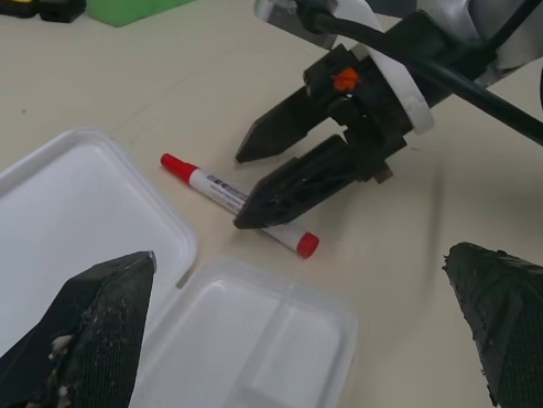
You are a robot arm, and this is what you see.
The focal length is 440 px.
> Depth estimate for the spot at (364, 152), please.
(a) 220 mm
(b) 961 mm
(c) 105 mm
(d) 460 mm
a
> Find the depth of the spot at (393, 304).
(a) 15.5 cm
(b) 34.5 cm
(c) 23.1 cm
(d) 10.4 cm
c
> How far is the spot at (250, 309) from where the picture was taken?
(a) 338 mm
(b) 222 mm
b
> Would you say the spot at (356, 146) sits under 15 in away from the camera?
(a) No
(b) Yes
b
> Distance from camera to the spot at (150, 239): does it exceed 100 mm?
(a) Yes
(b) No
a
